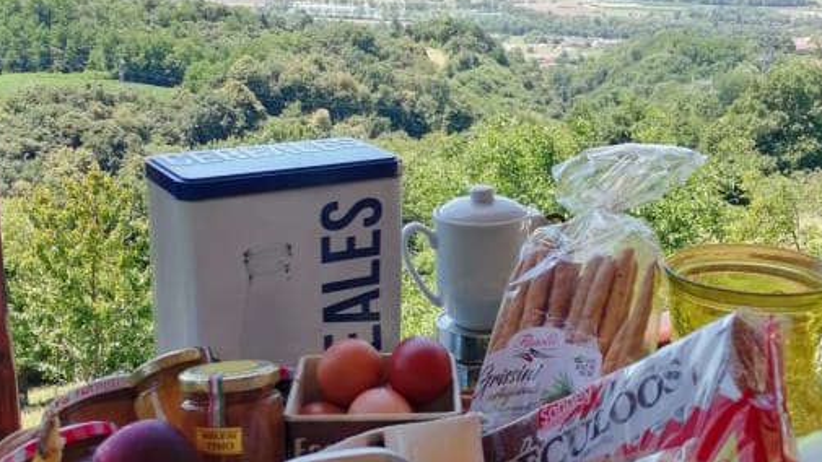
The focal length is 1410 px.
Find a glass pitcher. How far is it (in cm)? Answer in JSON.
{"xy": [800, 313], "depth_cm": 95.4}
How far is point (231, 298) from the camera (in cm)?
105.9
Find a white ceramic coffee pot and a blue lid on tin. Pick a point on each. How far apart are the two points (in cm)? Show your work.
White ceramic coffee pot: at (472, 254), depth ≈ 113.0 cm
Blue lid on tin: at (267, 166), depth ≈ 106.9 cm
Offset in the image plane ≈ 17.1 cm
Depth offset = 113.0 − 106.9 = 6.1 cm
Distance = √(offset in the image plane² + depth offset²) = √(17.1² + 6.1²) = 18.2 cm
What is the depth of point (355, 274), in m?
1.107
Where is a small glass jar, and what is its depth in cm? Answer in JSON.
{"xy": [235, 423], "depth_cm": 86.6}
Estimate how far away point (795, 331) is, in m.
0.958
